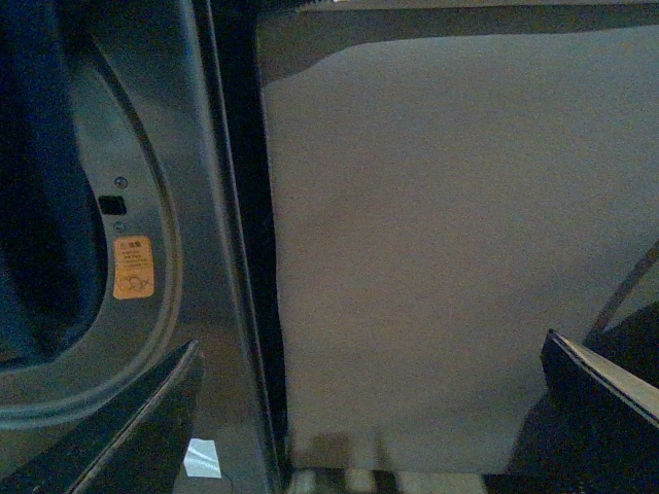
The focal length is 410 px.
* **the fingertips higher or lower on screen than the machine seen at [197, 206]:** lower
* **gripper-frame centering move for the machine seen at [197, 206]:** 9.8 cm left, 4.2 cm down
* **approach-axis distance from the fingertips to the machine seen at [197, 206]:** 17.8 cm
